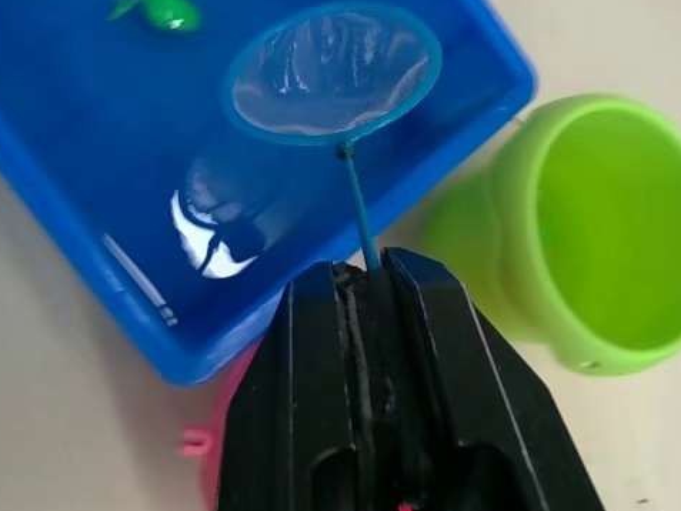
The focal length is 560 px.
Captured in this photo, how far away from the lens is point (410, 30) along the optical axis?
0.191m

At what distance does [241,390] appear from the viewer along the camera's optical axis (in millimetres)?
65

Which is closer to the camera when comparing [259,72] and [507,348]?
[507,348]

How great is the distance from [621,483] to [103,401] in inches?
11.05

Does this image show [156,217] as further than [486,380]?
Yes

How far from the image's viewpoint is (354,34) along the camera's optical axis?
0.636 ft

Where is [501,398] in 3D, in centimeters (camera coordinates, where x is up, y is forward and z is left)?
(-1.6, 6.1, -1.8)

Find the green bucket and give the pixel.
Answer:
(607,237)

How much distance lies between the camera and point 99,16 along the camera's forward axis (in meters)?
0.230

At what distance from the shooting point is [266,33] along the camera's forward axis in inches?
8.08

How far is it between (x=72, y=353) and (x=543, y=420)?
0.666ft

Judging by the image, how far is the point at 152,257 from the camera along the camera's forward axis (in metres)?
0.228

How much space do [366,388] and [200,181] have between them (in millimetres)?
190

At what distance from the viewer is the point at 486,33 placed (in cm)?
23.5

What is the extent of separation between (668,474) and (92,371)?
32.5 centimetres

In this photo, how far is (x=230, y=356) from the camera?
0.647 feet

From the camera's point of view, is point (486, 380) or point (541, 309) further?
point (541, 309)

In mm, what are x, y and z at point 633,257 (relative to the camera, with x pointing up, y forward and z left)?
(-1, 259, -134)
